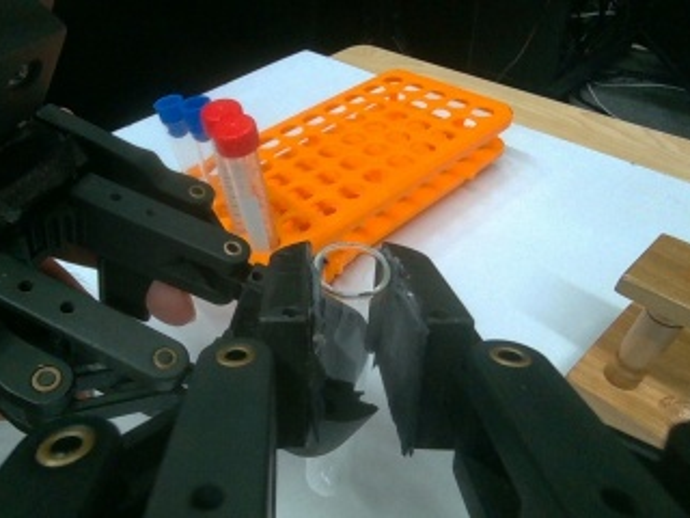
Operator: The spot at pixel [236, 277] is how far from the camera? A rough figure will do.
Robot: 5 inches
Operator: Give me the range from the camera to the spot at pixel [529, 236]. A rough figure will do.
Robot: 13 inches
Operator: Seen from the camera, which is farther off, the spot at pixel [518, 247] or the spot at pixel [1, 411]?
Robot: The spot at pixel [518, 247]
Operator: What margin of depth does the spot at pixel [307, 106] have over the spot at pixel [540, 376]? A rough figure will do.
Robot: 16 inches
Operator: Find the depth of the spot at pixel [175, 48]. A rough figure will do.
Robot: 43 inches
